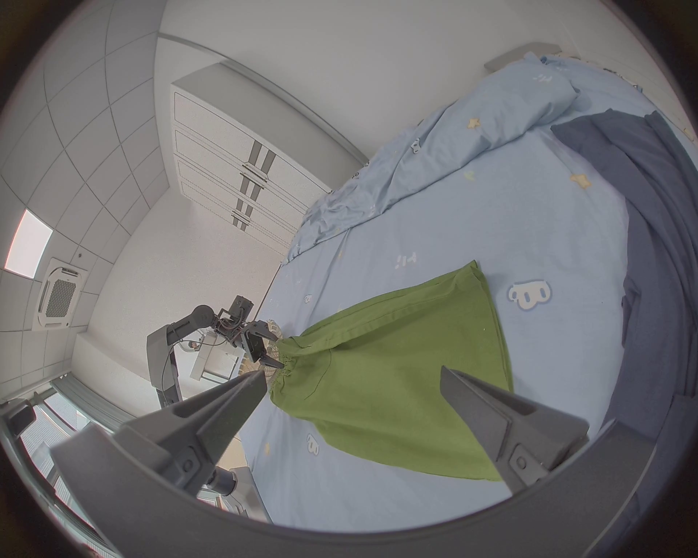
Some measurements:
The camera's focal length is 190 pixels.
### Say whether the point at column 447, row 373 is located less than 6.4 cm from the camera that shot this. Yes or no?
no

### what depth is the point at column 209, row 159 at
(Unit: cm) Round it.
124

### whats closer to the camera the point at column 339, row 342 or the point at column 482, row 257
point at column 482, row 257

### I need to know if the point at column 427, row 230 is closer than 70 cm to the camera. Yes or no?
yes

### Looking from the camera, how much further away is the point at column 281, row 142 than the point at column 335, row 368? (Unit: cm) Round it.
75

